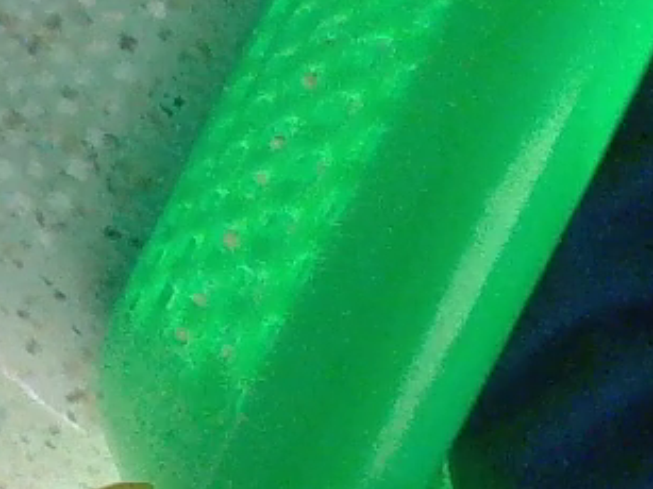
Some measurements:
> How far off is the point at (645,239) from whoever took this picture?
0.169 m.
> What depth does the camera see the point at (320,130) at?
0.097 m.
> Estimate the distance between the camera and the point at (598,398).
0.157 m.
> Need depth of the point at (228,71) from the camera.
0.148 m.
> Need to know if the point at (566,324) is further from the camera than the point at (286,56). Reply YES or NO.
YES.
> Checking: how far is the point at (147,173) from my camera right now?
0.144 m.
